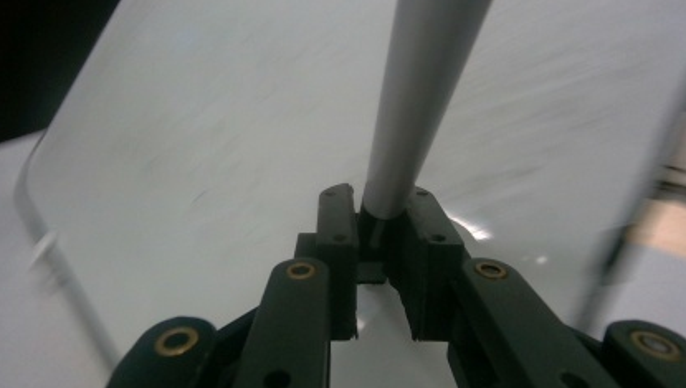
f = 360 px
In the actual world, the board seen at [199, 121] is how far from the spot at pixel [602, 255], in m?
Just about 0.189 m.
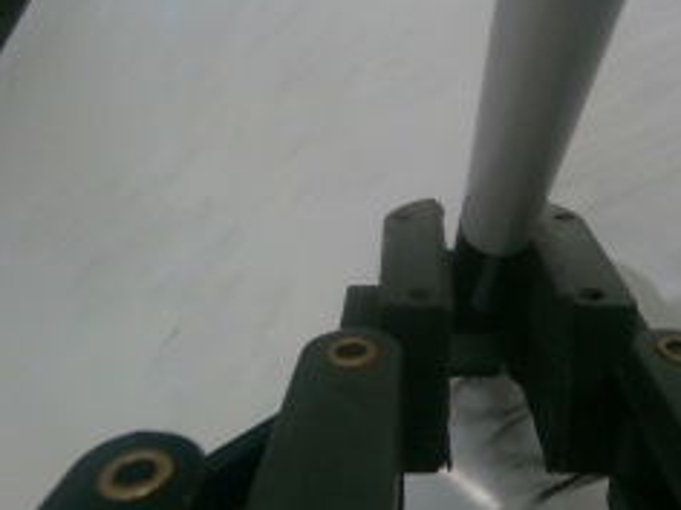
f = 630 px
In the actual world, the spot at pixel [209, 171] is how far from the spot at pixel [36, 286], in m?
Just about 0.089 m.
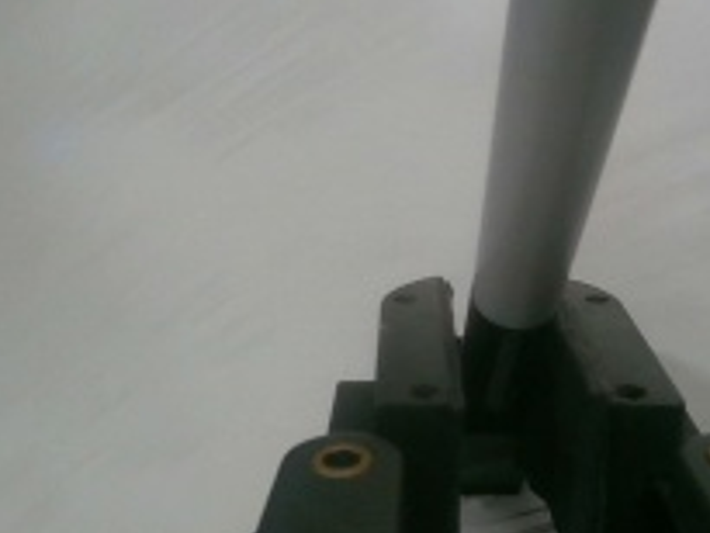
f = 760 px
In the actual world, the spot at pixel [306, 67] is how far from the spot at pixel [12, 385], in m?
Just about 0.113 m.
